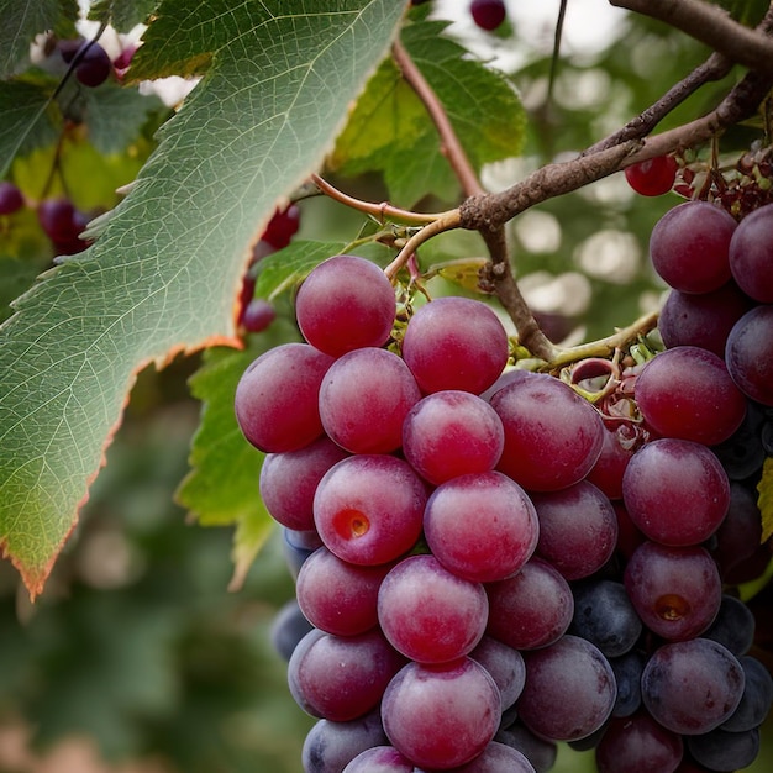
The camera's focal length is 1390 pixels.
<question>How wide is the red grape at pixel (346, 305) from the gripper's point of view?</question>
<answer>Approximately 20 mm</answer>
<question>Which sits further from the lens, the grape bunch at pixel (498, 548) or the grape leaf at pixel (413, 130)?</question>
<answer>The grape leaf</answer>
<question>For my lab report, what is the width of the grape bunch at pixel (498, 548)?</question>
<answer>Approximately 112 mm</answer>
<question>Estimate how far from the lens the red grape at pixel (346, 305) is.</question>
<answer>Approximately 280 mm</answer>
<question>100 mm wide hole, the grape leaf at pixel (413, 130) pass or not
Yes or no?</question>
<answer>Yes</answer>
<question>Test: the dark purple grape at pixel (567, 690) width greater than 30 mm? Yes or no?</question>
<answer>No</answer>
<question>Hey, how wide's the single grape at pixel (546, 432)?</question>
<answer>Approximately 22 mm</answer>
